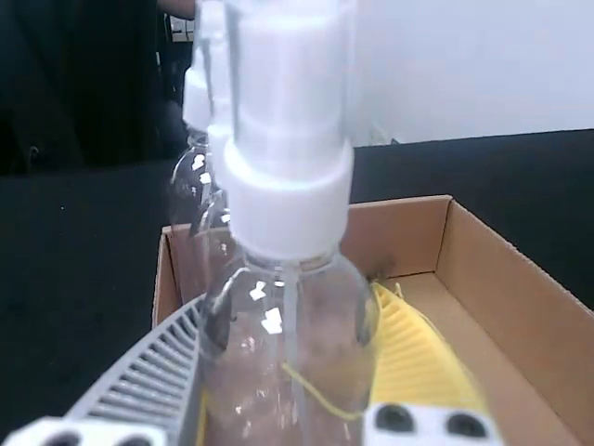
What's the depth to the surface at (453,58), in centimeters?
109.2 centimeters
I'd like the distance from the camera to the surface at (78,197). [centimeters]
37.0 centimeters
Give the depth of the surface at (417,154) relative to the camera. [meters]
0.460 meters
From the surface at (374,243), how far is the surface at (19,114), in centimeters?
47.1 centimeters
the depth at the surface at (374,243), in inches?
9.8 inches
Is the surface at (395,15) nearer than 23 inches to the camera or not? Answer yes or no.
No
